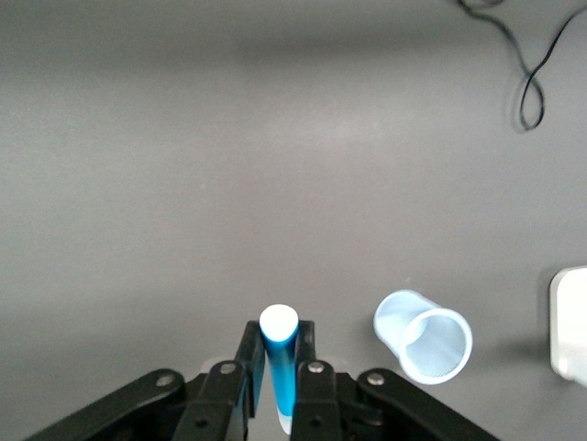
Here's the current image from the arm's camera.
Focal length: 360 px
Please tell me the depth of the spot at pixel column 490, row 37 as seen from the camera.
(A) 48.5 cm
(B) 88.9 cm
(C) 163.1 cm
A
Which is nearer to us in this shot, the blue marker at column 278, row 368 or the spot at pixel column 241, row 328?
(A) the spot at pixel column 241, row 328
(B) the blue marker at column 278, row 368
B
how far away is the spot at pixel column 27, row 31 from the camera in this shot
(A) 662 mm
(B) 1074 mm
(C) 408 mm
C
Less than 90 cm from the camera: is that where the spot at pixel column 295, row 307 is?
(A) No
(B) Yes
B
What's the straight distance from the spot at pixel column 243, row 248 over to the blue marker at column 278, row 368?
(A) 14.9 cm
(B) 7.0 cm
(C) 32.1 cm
C
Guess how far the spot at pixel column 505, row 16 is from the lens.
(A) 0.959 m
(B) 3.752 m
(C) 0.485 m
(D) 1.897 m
C
